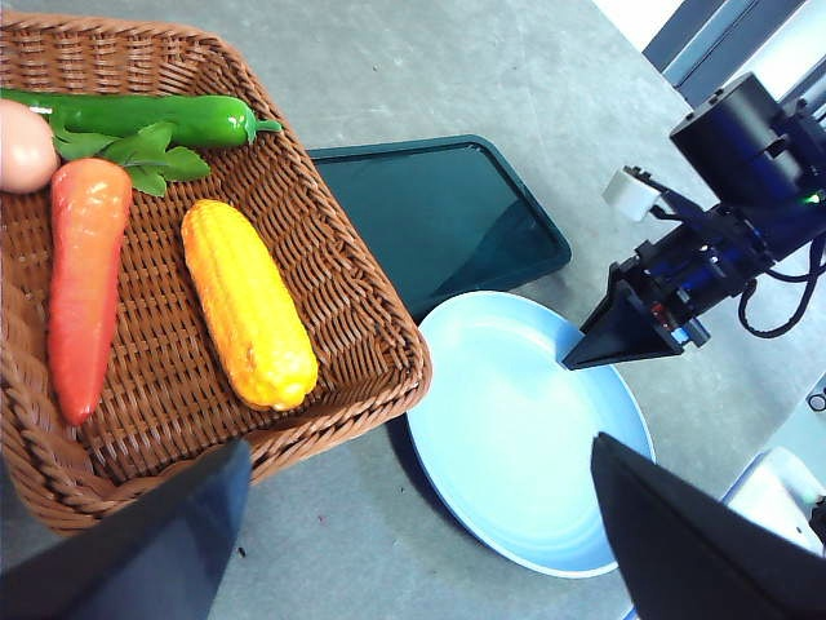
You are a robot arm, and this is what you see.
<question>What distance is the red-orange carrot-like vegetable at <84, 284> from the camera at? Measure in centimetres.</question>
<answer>From the viewpoint of this photo, the red-orange carrot-like vegetable at <84, 284> is 28.3 centimetres away.</answer>
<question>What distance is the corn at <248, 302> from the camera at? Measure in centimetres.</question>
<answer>From the viewpoint of this photo, the corn at <248, 302> is 30.4 centimetres away.</answer>
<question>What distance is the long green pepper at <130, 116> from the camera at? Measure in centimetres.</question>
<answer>From the viewpoint of this photo, the long green pepper at <130, 116> is 34.4 centimetres away.</answer>
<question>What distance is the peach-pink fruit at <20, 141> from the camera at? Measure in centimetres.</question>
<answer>From the viewpoint of this photo, the peach-pink fruit at <20, 141> is 30.0 centimetres away.</answer>
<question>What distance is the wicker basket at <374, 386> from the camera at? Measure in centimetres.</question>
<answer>From the viewpoint of this photo, the wicker basket at <374, 386> is 31.9 centimetres away.</answer>
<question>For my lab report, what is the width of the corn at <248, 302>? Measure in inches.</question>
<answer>The span of the corn at <248, 302> from edge to edge is 1.8 inches.</answer>
